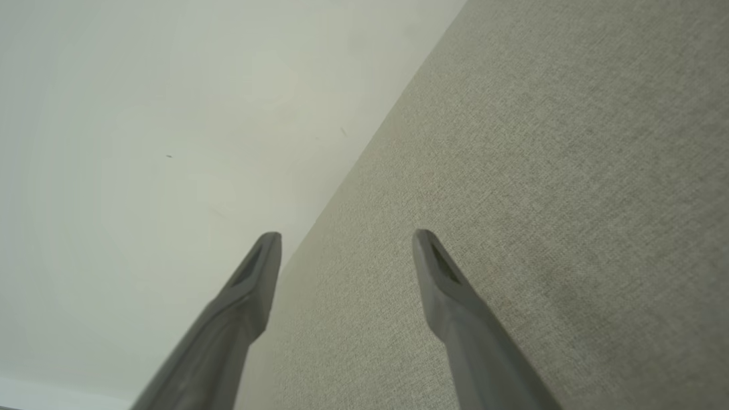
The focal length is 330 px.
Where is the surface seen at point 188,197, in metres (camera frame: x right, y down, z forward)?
(-0.352, -0.016, 0.649)

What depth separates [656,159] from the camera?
0.431ft

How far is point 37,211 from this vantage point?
63.5cm

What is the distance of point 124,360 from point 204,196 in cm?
67.9

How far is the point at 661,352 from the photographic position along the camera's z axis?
4.24 inches

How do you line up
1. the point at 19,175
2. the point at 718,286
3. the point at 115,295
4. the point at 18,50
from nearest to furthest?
the point at 718,286 → the point at 18,50 → the point at 19,175 → the point at 115,295

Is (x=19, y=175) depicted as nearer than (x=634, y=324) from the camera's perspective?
No

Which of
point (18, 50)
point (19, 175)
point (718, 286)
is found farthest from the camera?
point (19, 175)

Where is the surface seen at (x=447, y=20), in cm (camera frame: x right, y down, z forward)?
(12.5, -27.7, 51.3)

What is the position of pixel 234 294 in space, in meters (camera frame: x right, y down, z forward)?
(-0.034, 0.024, 0.084)

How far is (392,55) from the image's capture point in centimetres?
53.5

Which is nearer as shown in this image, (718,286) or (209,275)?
(718,286)

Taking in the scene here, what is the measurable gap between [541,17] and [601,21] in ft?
0.17

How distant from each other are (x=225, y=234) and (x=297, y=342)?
434mm

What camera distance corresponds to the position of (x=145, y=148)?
58.8cm

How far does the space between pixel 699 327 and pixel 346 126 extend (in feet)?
1.78

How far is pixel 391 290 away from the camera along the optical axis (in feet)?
0.79

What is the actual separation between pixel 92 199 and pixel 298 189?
411 mm

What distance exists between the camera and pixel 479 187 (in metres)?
0.21

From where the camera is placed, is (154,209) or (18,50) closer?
(18,50)

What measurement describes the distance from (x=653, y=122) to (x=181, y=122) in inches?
24.58

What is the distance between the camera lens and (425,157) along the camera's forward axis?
0.893ft

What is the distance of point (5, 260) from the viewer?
0.69m
